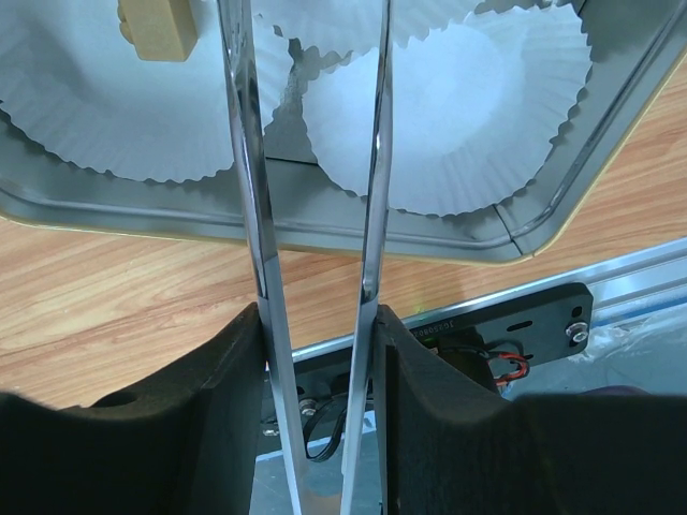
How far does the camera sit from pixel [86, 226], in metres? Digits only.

0.132

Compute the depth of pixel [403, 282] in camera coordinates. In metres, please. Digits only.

0.254

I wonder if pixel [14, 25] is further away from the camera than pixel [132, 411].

Yes

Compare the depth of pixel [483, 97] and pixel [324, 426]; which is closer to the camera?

pixel [483, 97]

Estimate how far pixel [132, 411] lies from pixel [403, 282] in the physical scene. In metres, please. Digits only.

0.200

